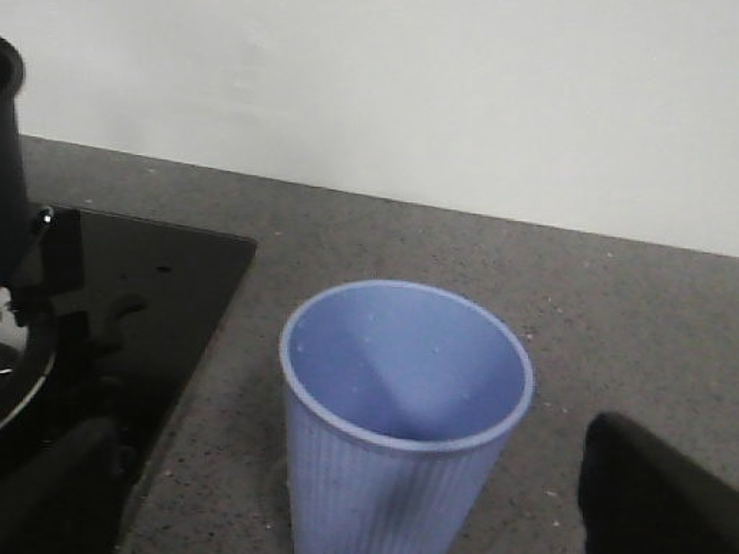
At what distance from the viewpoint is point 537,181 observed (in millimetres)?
527

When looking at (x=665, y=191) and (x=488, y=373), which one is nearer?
(x=488, y=373)

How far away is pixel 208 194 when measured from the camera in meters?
0.512

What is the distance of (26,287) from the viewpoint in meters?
0.371

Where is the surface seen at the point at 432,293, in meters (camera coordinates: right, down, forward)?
(0.024, 0.006, 0.264)

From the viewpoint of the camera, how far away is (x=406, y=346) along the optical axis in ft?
0.883

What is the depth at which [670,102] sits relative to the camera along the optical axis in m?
0.490

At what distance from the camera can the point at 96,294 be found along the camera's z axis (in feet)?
1.311

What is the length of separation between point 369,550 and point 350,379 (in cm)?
6.3

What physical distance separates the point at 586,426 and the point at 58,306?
294 millimetres

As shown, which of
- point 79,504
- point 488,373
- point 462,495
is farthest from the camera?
point 488,373

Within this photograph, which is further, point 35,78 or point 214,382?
point 35,78

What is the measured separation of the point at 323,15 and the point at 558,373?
0.274m

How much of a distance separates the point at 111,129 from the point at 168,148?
0.142 ft

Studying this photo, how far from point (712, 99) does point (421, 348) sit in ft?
1.114

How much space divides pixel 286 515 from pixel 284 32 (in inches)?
12.48

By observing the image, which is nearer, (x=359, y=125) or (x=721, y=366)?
(x=721, y=366)

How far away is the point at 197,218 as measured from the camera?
484mm

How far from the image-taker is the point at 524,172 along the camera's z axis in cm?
52.3

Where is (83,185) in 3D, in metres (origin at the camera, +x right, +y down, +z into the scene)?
(-0.200, -0.064, 0.493)

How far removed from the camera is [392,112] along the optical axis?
0.502m

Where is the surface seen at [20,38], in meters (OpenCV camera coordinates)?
(-0.240, -0.165, 0.485)

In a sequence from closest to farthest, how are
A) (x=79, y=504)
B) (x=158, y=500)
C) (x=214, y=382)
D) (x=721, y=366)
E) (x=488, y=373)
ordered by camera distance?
(x=79, y=504) < (x=488, y=373) < (x=158, y=500) < (x=214, y=382) < (x=721, y=366)
